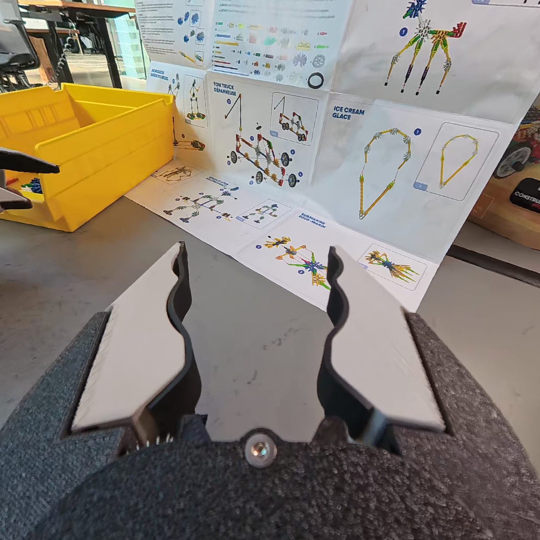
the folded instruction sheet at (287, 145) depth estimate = 14.9 inches
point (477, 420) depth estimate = 2.4 inches
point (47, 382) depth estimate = 2.6 inches
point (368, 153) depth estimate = 12.8 inches
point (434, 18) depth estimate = 10.5 inches
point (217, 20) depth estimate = 14.3 inches
